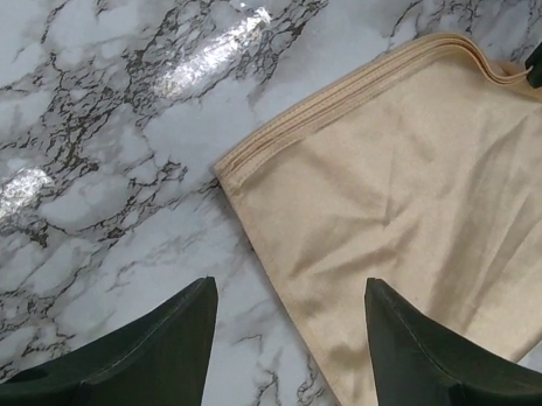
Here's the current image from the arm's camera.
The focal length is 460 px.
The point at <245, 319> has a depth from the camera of 26 centimetres.
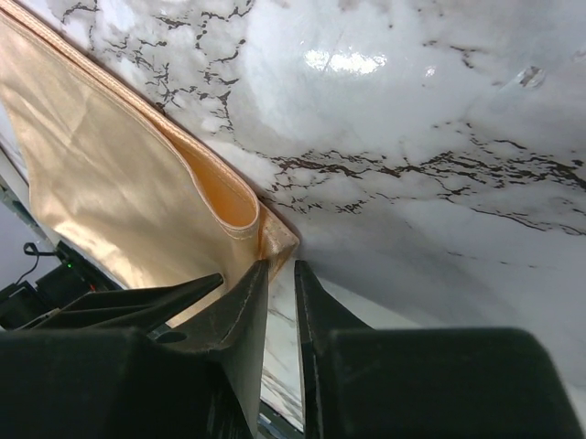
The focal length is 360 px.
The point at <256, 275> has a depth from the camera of 12 centimetres.
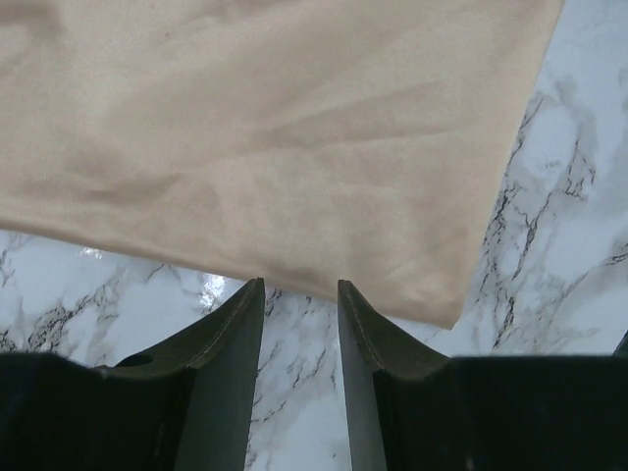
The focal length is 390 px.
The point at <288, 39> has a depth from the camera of 17 centimetres.
